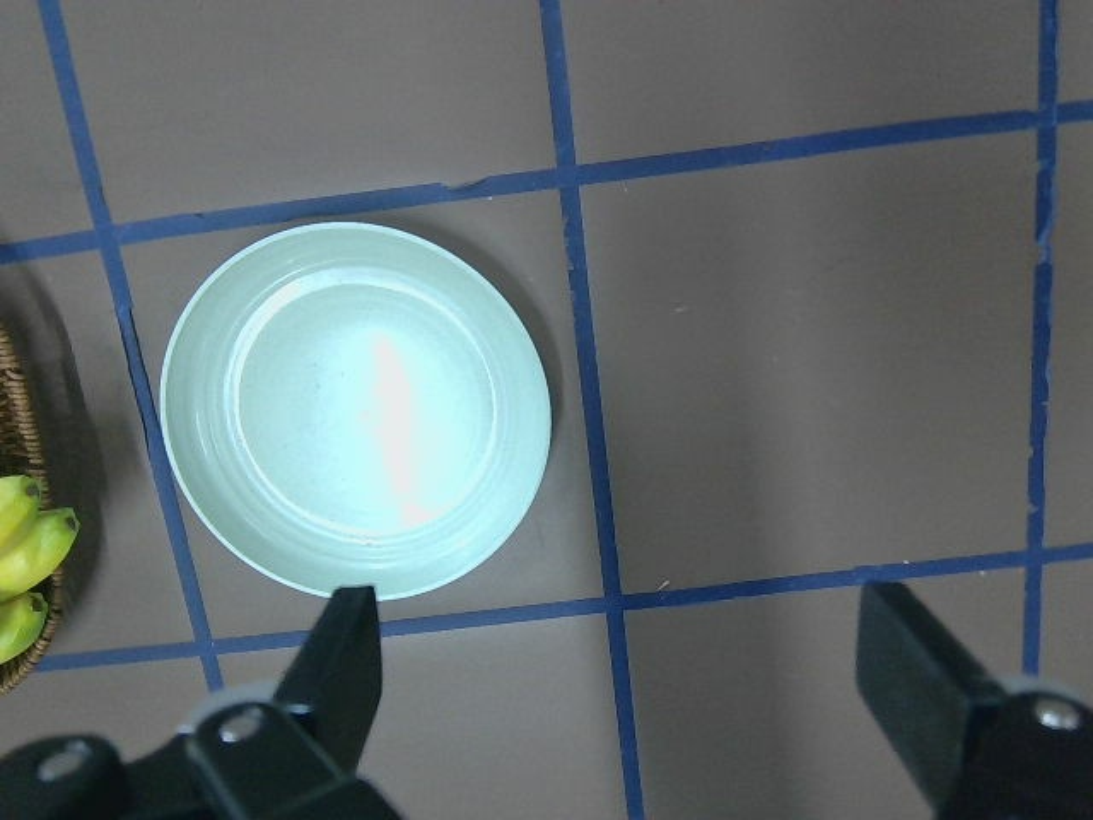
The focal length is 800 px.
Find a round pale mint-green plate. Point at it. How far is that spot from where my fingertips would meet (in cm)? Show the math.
Where the fingertips would meet: at (617, 601), depth ≈ 15.9 cm
Round pale mint-green plate: at (356, 410), depth ≈ 42.3 cm
Ahead = object depth - fingertip depth = 42.3 - 15.9 = 26.4 cm
Right of the fingertips ≈ -12.0 cm
Down from the fingertips ≈ -3.7 cm
Total distance = √(ahead² + right² + down²) = √(26.4² + (-12.0)² + (-3.7)²) = 29.2 cm
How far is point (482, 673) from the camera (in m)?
0.469
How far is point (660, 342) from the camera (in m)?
0.421
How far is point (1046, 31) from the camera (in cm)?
38.6
